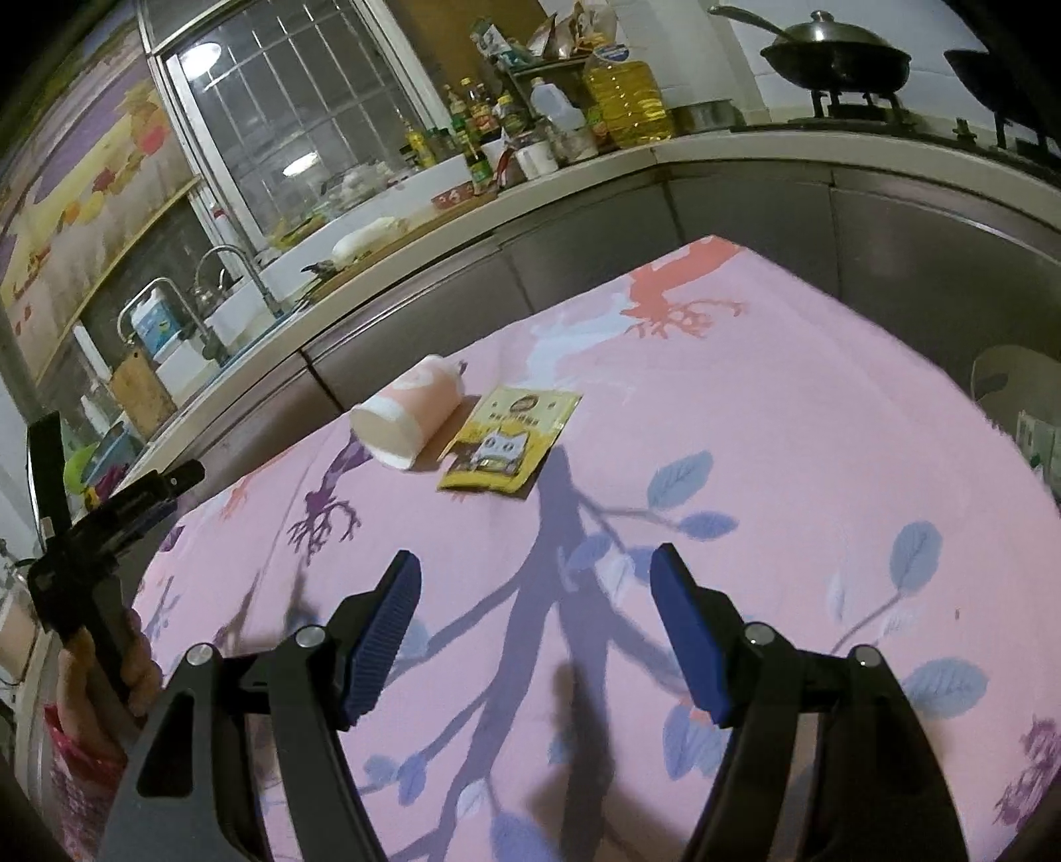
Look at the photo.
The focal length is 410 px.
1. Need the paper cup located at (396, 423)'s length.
About 10 cm.
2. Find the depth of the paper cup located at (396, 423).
About 27 cm.
